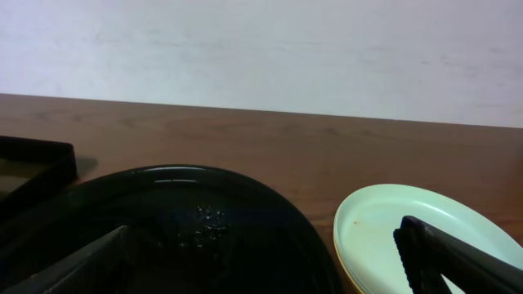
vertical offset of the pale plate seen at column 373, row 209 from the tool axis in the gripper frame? down by 5.4 in
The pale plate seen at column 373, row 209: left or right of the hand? right
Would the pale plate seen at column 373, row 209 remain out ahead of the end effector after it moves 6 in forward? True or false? true
